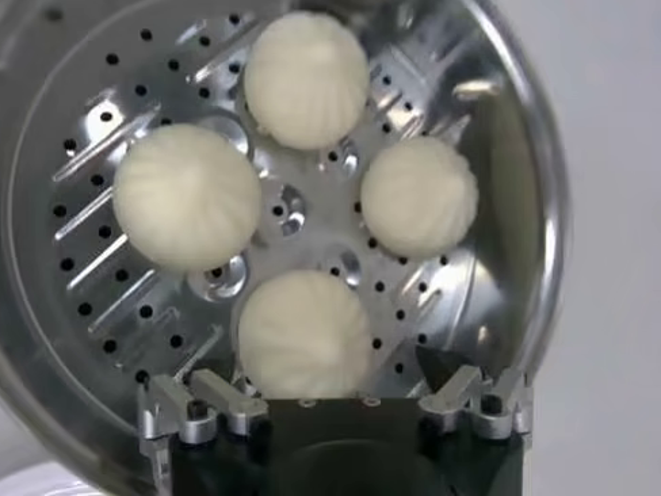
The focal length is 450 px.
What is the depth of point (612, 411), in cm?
39.1
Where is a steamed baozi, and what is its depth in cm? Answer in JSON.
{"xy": [305, 77], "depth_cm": 22.8}
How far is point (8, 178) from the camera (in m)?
0.215
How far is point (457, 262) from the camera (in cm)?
28.9
